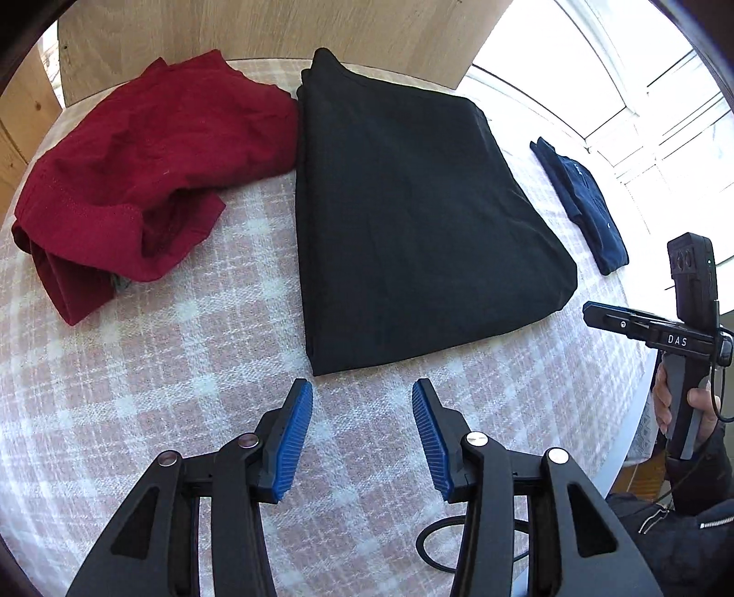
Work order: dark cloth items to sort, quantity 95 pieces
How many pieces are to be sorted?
The work order calls for 95 pieces to be sorted.
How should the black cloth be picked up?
Pinch it gently by an edge, taking all its layers together, and lift slowly.
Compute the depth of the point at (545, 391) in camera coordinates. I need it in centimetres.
19.1
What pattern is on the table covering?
It has a pale plaid pattern of crossing light lines.
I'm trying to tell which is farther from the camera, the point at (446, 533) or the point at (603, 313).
point at (603, 313)
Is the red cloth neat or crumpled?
Loosely crumpled
